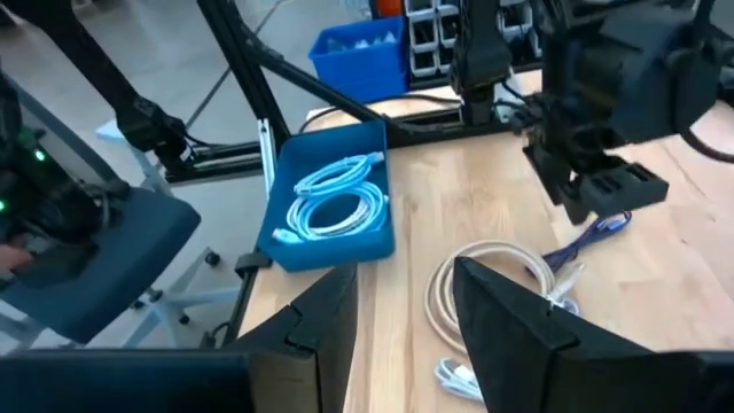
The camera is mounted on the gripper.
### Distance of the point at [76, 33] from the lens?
0.60 m

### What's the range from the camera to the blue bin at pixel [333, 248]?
0.50 m

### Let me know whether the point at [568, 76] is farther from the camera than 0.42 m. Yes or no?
No

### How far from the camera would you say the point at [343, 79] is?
2.29 m

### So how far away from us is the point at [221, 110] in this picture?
2.89 m

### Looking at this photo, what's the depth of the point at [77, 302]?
1.03 m

